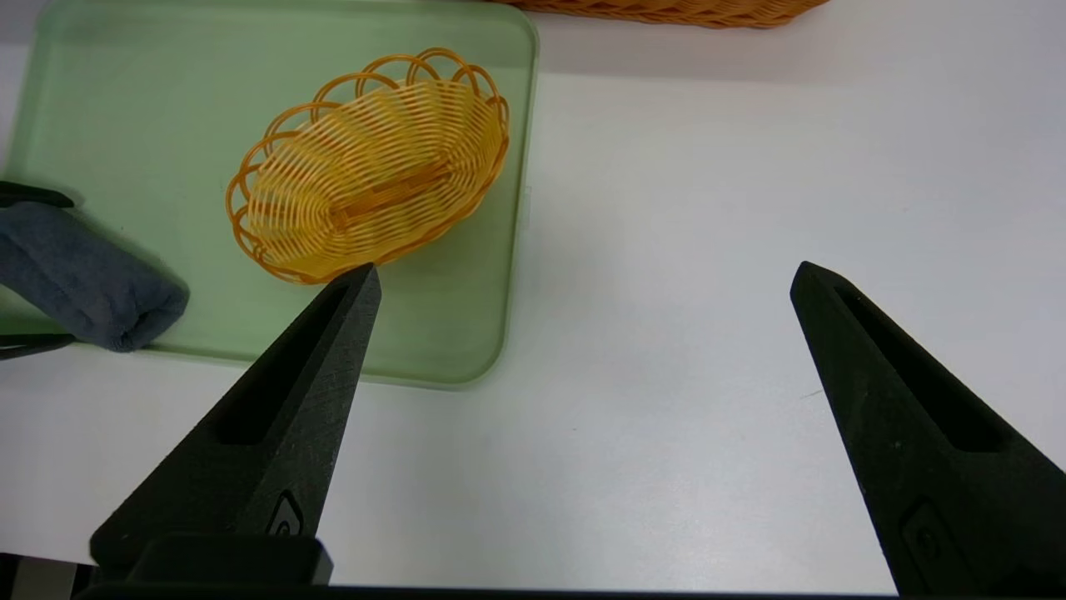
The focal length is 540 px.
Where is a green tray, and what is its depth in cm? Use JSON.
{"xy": [164, 77], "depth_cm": 40.2}
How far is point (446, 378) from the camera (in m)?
0.355
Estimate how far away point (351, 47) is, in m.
0.393
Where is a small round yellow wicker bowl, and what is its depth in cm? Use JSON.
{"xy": [368, 172], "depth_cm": 36.0}
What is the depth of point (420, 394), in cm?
35.6
